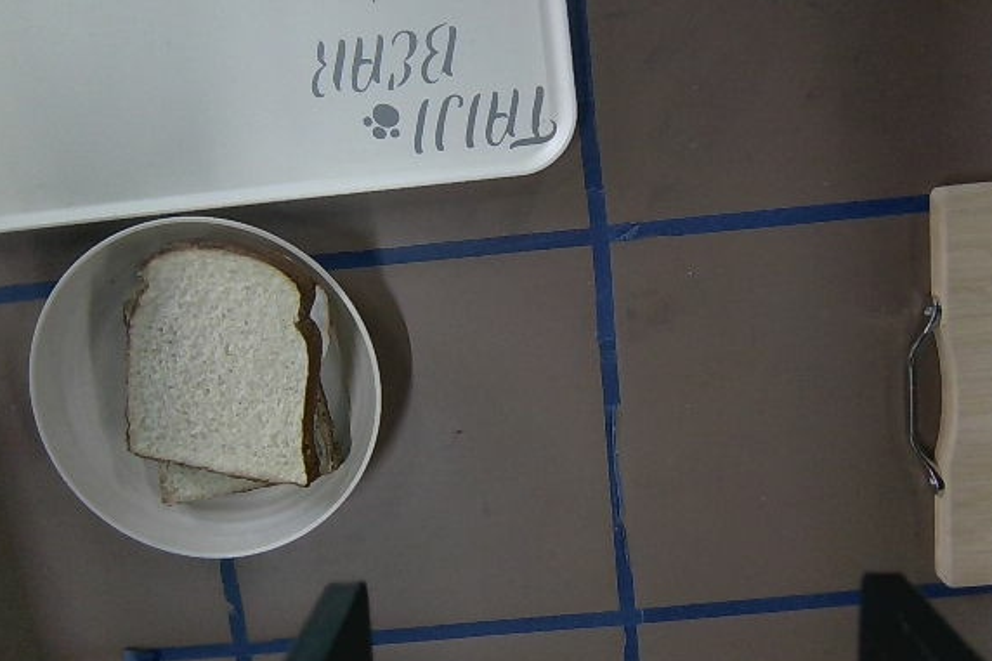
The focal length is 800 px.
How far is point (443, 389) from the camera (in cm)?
47.8
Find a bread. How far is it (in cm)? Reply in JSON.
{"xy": [224, 358], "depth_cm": 43.3}
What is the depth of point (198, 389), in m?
0.442
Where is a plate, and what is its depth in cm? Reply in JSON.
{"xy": [78, 353], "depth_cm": 46.7}
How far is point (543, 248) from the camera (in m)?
0.463
